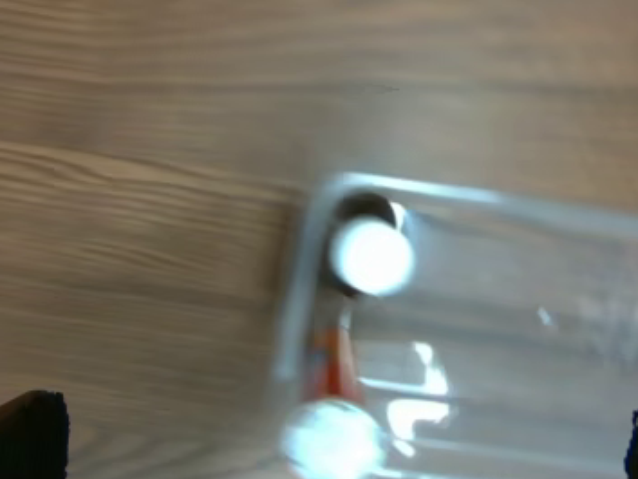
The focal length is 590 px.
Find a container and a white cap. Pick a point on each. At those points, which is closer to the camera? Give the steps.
Container: at (553, 315), depth ≈ 36.2 cm
White cap: at (373, 255), depth ≈ 23.7 cm
Depths: 23.7 < 36.2
Closer: white cap
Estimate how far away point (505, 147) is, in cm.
35.6
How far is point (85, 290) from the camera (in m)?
0.342
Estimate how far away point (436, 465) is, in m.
0.361
